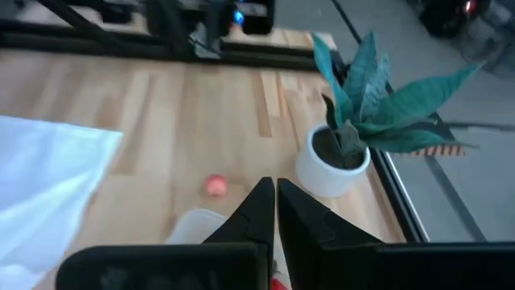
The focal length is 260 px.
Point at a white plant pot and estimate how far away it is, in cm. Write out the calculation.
Pixel: (326, 180)
Endpoints: (302, 149), (354, 179)
Size in pixels = sqrt((354 - 302)**2 + (179 - 149)**2) = 60 px
Actual size ~ 8.8 cm
Distance from the camera = focal length * actual size / size in pixels = 260 * 8.8 / 60 = 38.1 cm
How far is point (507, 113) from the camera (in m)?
2.39
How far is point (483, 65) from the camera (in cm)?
283.5
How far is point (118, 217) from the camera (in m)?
0.35
